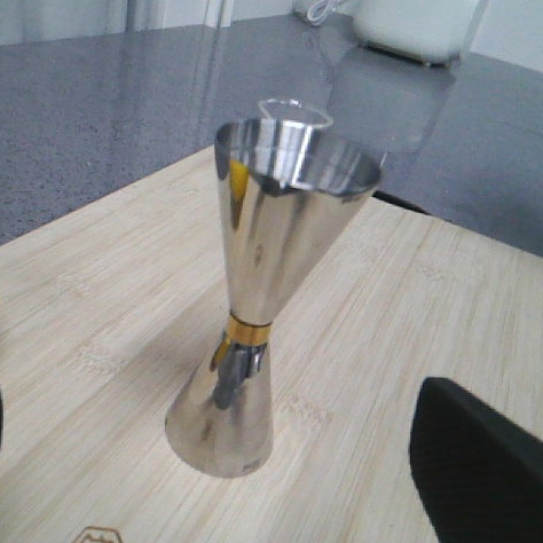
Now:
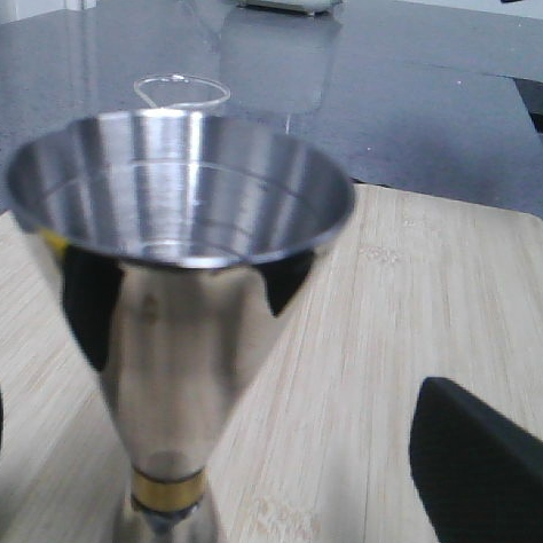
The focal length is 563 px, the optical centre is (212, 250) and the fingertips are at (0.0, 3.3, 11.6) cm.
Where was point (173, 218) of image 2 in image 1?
[284, 181]
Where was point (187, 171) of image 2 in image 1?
[297, 157]
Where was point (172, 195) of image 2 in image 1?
[286, 169]
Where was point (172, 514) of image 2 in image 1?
[246, 348]
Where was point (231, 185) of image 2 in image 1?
[319, 169]
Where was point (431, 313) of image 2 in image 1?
[456, 318]
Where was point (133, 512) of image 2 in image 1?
[225, 341]
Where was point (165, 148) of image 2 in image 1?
[289, 143]
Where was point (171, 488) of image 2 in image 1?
[249, 330]
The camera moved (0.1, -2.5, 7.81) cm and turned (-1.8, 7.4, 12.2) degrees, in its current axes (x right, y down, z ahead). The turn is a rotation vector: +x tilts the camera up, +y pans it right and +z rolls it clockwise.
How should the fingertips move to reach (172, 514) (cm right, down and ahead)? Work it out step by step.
Match in image 1: (246, 348)
Lens distortion: small
Corrected for the turn = (246, 348) rotated by (1.8, -7.4, -12.2) degrees = (192, 328)
Parallax in y = 328 − 514 = -186 px
Pixels from centre = 328 − 250 = 78 px
Depth = (focal length × move down − pixels from centre × move ahead) ÷ parallax = (563 × (-2.5) − 78 × 7.81) ÷ (-186) = (-1407.5 − 609.18) ÷ (-186) = -2016.68 ÷ (-186) = 10.8 cm
Right of the camera = (x − centre x) × depth ÷ focal length = (172 − 212) × 10.8 ÷ 563 = -0.8 cm
Down from the camera = (y − centre y) × depth ÷ focal length = (514 − 250) × 10.8 ÷ 563 = 5.1 cm
Offset = (right, down, depth) − fingertips = (-0.8, 5.1, 10.8) − (0.0, 3.3, 11.6) = (-0.8, 1.8, -0.8) cm
If I closed now, would that point be between the fingertips? maybe
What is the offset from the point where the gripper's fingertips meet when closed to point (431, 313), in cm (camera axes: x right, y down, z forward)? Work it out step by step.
Match in image 1: (456, 318)
Lens distortion: small
Corrected for the turn = (456, 318) rotated by (1.8, -7.4, -12.2) degrees = (380, 255)
Parallax in y = 255 − 313 = -58 px
Pixels from centre = 255 − 250 = 5 px
Depth = (focal length × move down − pixels from centre × move ahead) ÷ parallax = (563 × (-2.5) − 5 × 7.81) ÷ (-58) = (-1407.5 − 39.05) ÷ (-58) = -1446.55 ÷ (-58) = 24.9 cm
Right of the camera = (x − centre x) × depth ÷ focal length = (431 − 212) × 24.9 ÷ 563 = 9.7 cm
Down from the camera = (y − centre y) × depth ÷ focal length = (313 − 250) × 24.9 ÷ 563 = 2.8 cm
Offset = (right, down, depth) − fingertips = (9.7, 2.8, 24.9) − (0.0, 3.3, 11.6) = (9.7, -0.5, 13.3) cm
If I closed now, would that point be between the fingertips? no
